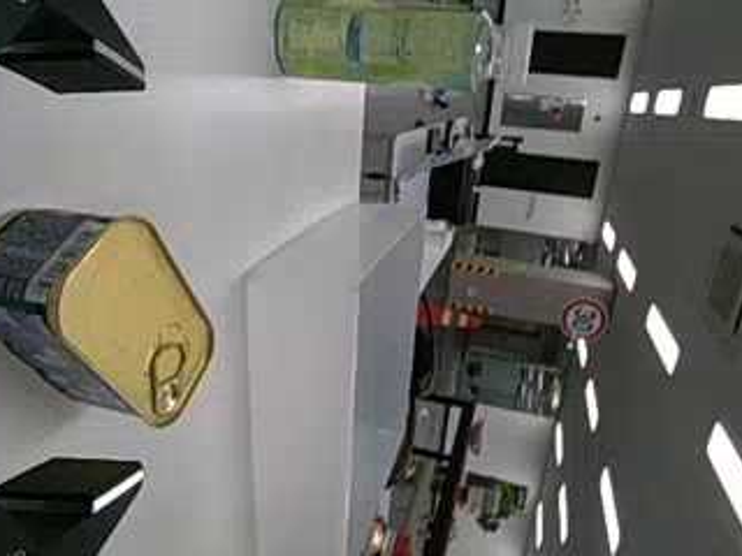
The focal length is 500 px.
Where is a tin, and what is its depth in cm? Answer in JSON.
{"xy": [82, 297], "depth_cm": 17.2}
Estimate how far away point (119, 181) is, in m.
0.24
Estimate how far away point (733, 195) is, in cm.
413.0
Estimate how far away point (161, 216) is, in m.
0.28
